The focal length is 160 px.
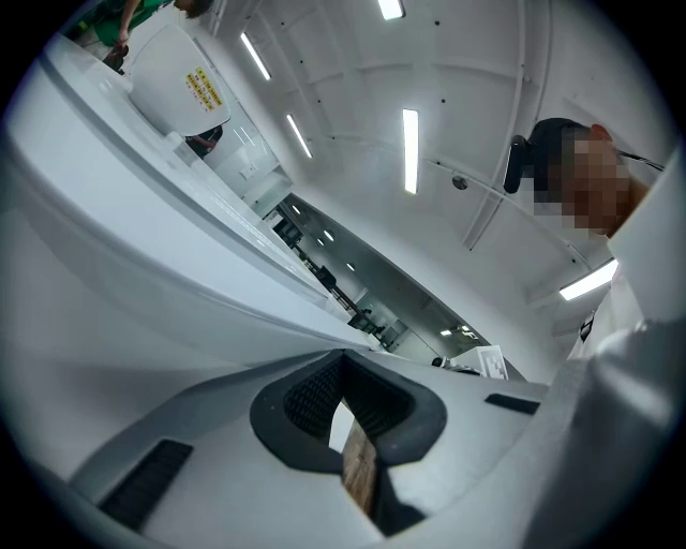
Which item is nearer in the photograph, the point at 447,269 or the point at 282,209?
the point at 447,269

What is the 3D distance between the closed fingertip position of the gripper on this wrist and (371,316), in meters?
5.043

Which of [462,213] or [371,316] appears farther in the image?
[371,316]

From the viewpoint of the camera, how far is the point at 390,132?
7.964 ft

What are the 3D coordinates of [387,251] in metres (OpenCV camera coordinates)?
(0.963, -0.420, 3.378)

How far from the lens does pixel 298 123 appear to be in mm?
3644

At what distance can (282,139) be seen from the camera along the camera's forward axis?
380.1cm

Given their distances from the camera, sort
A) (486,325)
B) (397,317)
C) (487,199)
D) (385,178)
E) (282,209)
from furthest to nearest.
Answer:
(282,209) > (397,317) > (385,178) > (486,325) > (487,199)

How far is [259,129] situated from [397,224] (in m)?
4.391

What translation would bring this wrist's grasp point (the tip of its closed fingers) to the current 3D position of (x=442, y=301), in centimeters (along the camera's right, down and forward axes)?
(184.9, 52.3, 260.4)

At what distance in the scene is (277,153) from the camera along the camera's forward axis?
399.5cm

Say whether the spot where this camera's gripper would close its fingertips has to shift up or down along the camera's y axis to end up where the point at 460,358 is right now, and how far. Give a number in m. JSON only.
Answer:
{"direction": "down", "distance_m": 0.065}

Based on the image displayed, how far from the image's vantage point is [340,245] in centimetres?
524.7

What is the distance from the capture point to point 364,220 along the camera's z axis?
149.20 inches

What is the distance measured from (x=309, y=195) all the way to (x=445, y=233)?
3.977 meters

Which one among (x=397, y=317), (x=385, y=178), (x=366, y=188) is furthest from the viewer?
(x=397, y=317)

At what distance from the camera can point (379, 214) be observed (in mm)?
3674

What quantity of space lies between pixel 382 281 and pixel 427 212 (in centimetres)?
228.7

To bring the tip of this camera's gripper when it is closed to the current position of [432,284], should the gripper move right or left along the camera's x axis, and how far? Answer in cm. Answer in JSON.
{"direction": "right", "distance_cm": 171.8}

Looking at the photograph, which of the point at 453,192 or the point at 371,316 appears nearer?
the point at 453,192

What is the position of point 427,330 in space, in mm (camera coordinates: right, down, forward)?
(2474, 1752, 4262)

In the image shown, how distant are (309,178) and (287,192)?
98.4 centimetres

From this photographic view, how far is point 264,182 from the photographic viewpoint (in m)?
4.430

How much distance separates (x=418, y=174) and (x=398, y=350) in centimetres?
489.7

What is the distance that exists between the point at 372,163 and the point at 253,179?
3.438 metres

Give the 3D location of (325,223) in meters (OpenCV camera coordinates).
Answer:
(-0.590, -1.636, 5.421)

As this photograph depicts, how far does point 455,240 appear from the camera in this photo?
288.7 centimetres
